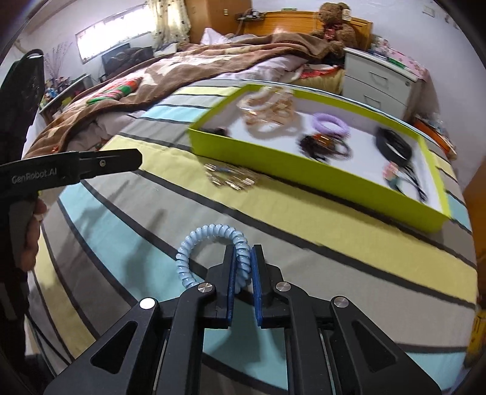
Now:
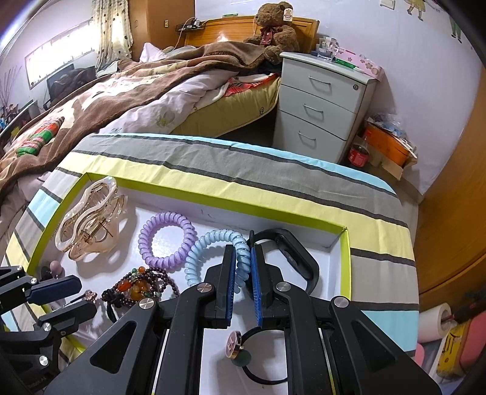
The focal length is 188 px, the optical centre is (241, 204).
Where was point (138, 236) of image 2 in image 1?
[307, 122]
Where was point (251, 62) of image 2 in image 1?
[318, 53]
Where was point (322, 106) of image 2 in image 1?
[379, 97]
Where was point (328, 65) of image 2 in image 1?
[384, 63]
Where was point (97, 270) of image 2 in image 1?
[277, 135]
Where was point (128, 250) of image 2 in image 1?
[303, 127]
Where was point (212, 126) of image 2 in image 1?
hidden
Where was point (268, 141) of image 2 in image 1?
hidden
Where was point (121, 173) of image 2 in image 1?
hidden
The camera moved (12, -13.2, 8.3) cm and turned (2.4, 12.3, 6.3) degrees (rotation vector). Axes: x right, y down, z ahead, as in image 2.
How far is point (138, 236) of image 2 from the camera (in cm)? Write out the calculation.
In image 1: (307, 122)
Lens distortion: too large to triangulate
Estimated depth ≈ 14.9 cm
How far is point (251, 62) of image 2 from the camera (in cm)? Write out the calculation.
In image 1: (318, 53)
Lens distortion: too large to triangulate
Estimated depth ≈ 73.5 cm
